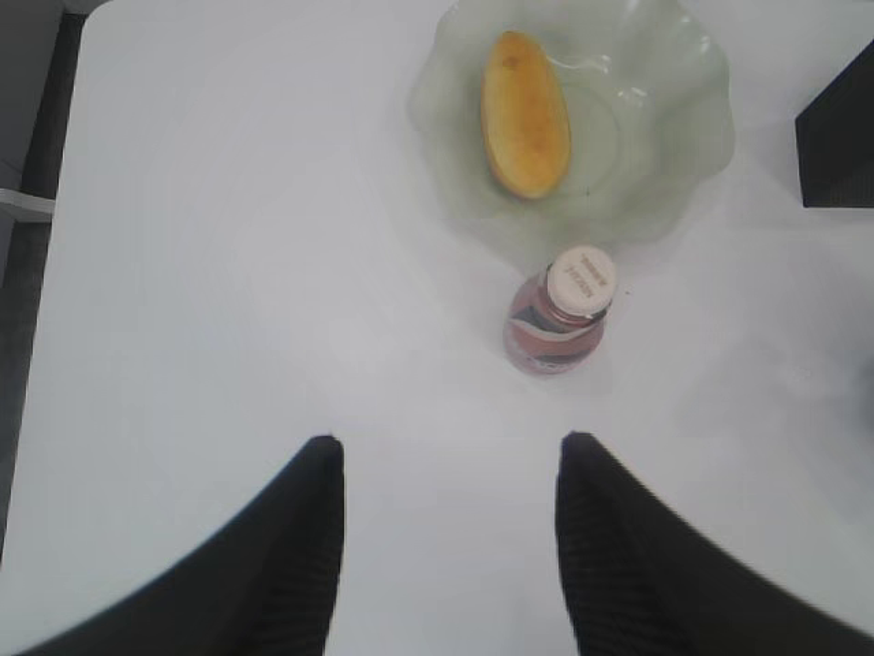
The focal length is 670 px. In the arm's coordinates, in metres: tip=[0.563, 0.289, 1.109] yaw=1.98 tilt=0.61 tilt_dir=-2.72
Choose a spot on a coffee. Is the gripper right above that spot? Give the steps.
Coffee: pixel (560, 312)
Going straight down, the gripper lands at: (448, 471)
Gap right in the picture ≈ 0.054 m
Gap up in the picture ≈ 0.078 m
Picture right, in the arm's axes = (cos(yaw), sin(yaw)) = (cos(1.98), sin(1.98)) = (-0.398, 0.917)
Picture up, in the arm's axes = (-sin(yaw), cos(yaw)) = (-0.917, -0.398)
Move = gap right * picture right + gap up * picture up = 0.054 * (-0.398, 0.917) + 0.078 * (-0.917, -0.398) = (-0.093, 0.018) m
Goal = tip + move = (0.563, 0.289) + (-0.093, 0.018) = (0.470, 0.307) m
Length of the move = sqrt((-0.093)^2 + 0.018^2) = 0.095 m
Lined up (within 0.02 m)? 0.095 >= 0.02, so no
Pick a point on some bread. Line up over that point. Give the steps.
Bread: pixel (522, 116)
Going straight down, the gripper lands at: (448, 471)
Gap right in the picture ≈ 0.048 m
Gap up in the picture ≈ 0.229 m
Picture right, in the arm's axes = (cos(yaw), sin(yaw)) = (cos(1.98), sin(1.98)) = (-0.398, 0.917)
Picture up, in the arm's axes = (-sin(yaw), cos(yaw)) = (-0.917, -0.398)
Move = gap right * picture right + gap up * picture up = 0.048 * (-0.398, 0.917) + 0.229 * (-0.917, -0.398) = (-0.229, -0.047) m
Goal = tip + move = (0.563, 0.289) + (-0.229, -0.047) = (0.334, 0.242) m
Length of the move = sqrt((-0.229)^2 + (-0.047)^2) = 0.234 m
Lined up before the move (within 0.02 m)? 0.234 >= 0.02, so no
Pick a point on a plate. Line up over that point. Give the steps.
Plate: pixel (654, 149)
Going straight down, the gripper lands at: (448, 471)
Gap right in the picture ≈ 0.150 m
Gap up in the picture ≈ 0.231 m
Picture right, in the arm's axes = (cos(yaw), sin(yaw)) = (cos(1.98), sin(1.98)) = (-0.398, 0.917)
Picture up, in the arm's axes = (-sin(yaw), cos(yaw)) = (-0.917, -0.398)
Move = gap right * picture right + gap up * picture up = 0.150 * (-0.398, 0.917) + 0.231 * (-0.917, -0.398) = (-0.272, 0.046) m
Goal = tip + move = (0.563, 0.289) + (-0.272, 0.046) = (0.291, 0.335) m
Length of the move = sqrt((-0.272)^2 + 0.046^2) = 0.276 m
Lined up before the move (within 0.02 m)? 0.276 >= 0.02, so no
